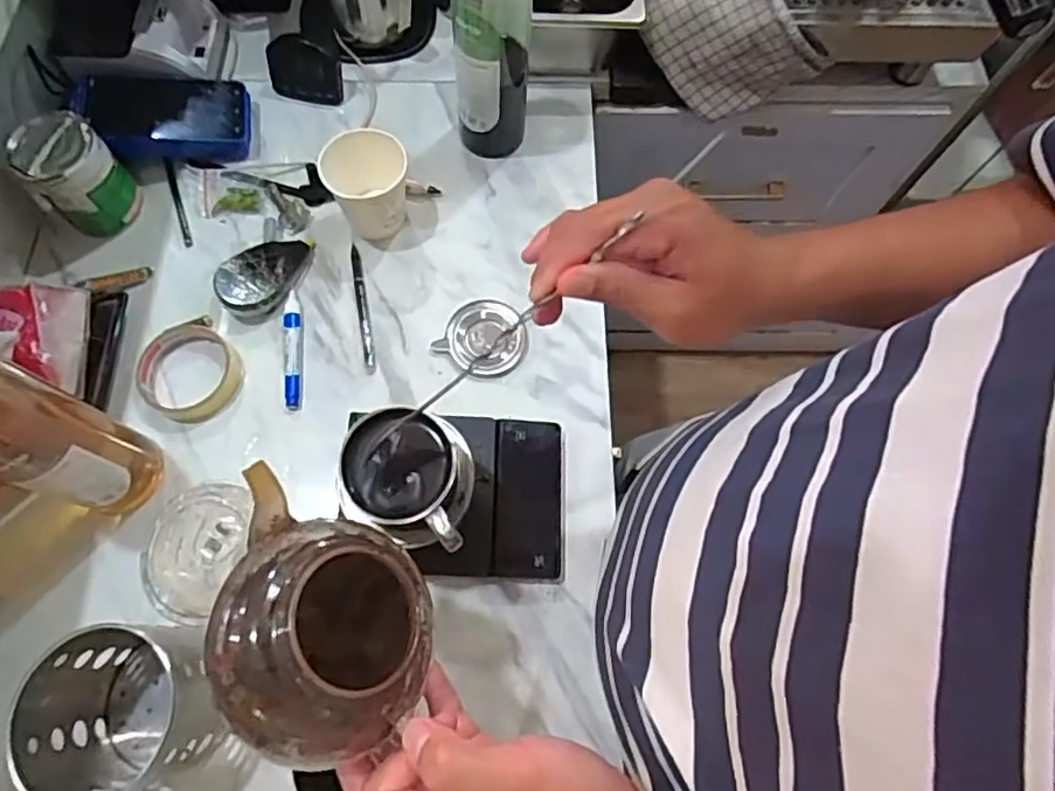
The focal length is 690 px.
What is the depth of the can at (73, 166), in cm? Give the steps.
Opposite edges: (26, 122), (121, 232)
Physical span parallel to the image plane ≈ 13.8 cm
Span in pixels = √((121 - 26)² + (232 - 122)²) = 145 px
Distance from the camera = focal length × physical span / span in pixels = 690 × 13.8 / 145 = 65.7 cm
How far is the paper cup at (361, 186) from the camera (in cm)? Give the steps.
Opposite edges: (373, 127), (373, 244)
Physical span parallel to the image plane ≈ 11.2 cm
Span in pixels = 244 - 127 = 117 px
Distance from the camera = focal length × physical span / span in pixels = 690 × 11.2 / 117 = 66.1 cm
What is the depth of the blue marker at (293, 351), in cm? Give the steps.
Opposite edges: (292, 292), (294, 412)
Physical span parallel to the image plane ≈ 11.1 cm
Span in pixels = √((294 - 292)² + (412 - 292)²) = 120 px
Distance from the camera = focal length × physical span / span in pixels = 690 × 11.1 / 120 = 63.8 cm
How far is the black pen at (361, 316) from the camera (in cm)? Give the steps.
Opposite edges: (353, 243), (372, 374)
Physical span parallel to the image plane ≈ 12.7 cm
Span in pixels = √((372 - 353)² + (374 - 243)²) = 132 px
Distance from the camera = focal length × physical span / span in pixels = 690 × 12.7 / 132 = 66.4 cm
